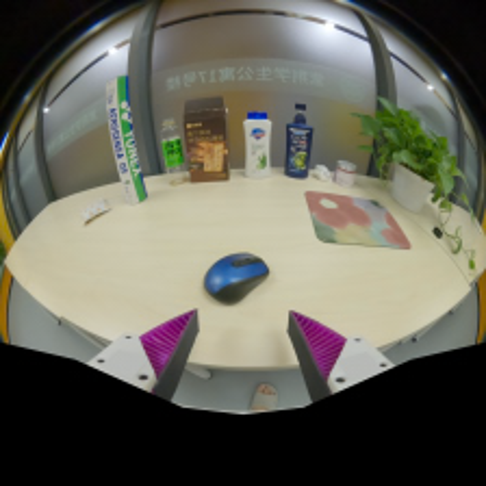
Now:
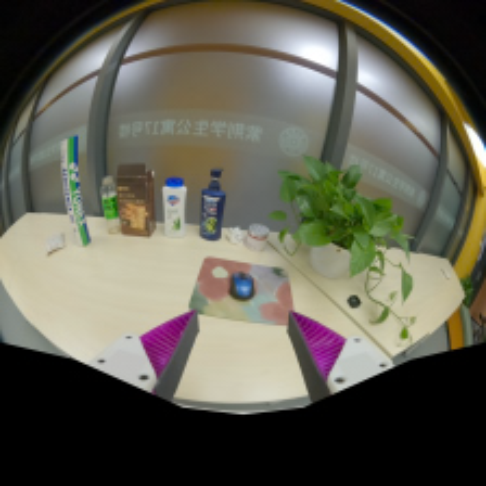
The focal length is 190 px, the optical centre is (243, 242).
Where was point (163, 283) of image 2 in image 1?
[272, 217]
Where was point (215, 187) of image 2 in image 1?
[301, 120]
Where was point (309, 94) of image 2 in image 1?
[354, 52]
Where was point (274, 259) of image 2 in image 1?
[366, 193]
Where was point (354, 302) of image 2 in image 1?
[438, 233]
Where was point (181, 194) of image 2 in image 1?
[266, 126]
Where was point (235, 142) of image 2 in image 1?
[301, 86]
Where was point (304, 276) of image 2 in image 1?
[397, 209]
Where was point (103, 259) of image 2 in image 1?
[174, 207]
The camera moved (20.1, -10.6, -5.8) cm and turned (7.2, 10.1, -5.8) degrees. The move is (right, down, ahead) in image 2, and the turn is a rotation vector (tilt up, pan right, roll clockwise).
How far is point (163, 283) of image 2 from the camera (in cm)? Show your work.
Same point in image 1: (272, 217)
Lens distortion: too large to triangulate
Depth by eye ≈ 45.6 cm
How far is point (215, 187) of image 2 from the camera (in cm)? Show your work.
Same point in image 1: (301, 120)
Lens distortion: too large to triangulate
Depth by eye ≈ 56.2 cm
